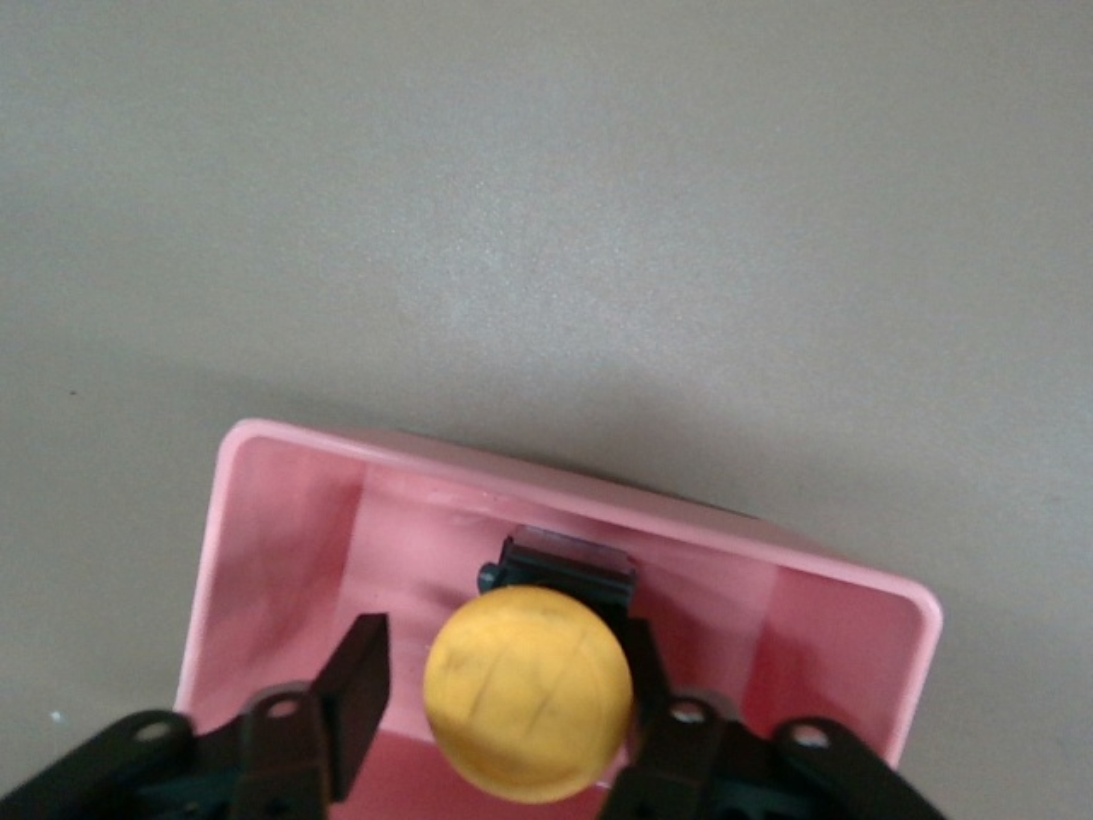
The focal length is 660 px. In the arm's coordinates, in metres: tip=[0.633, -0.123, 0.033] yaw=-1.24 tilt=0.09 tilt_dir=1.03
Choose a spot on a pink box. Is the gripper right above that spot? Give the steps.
Pink box: at (292, 513)
Where the gripper would land: (507, 653)
Offset right in the picture ≈ -0.050 m
Offset up in the picture ≈ 0.036 m
Picture right, in the arm's axes = (cos(yaw), sin(yaw)) = (cos(-1.24), sin(-1.24)) = (0.325, -0.946)
Picture up, in the arm's axes = (-sin(yaw), cos(yaw)) = (0.946, 0.325)
Move = offset right × picture right + offset up × picture up = -0.050 × (0.325, -0.946) + 0.036 × (0.946, 0.325) = (0.018, 0.059) m
Target = tip + move = (0.633, -0.123) + (0.018, 0.059) = (0.651, -0.064) m
Distance to move = √(0.018² + 0.059²) = 0.062 m
Lined up (within 0.02 m)? 0.062 ≥ 0.02, so no
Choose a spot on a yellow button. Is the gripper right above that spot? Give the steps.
Yellow button: at (526, 692)
Where the gripper would land: (507, 653)
Offset right in the picture ≈ 0.009 m
Offset up in the picture ≈ 0.011 m (as if seen from straight overhead; perspective puts the point's pixel below the landing spot)
Picture right, in the arm's axes = (cos(yaw), sin(yaw)) = (cos(-1.24), sin(-1.24)) = (0.325, -0.946)
Picture up, in the arm's axes = (-sin(yaw), cos(yaw)) = (0.946, 0.325)
Move = offset right × picture right + offset up × picture up = 0.009 × (0.325, -0.946) + 0.011 × (0.946, 0.325) = (0.013, -0.005) m
Target = tip + move = (0.633, -0.123) + (0.013, -0.005) = (0.646, -0.128) m
Distance to move = √(0.013² + (-0.005)²) = 0.014 m
Lined up (within 0.02 m)? 0.014 < 0.02, so yes
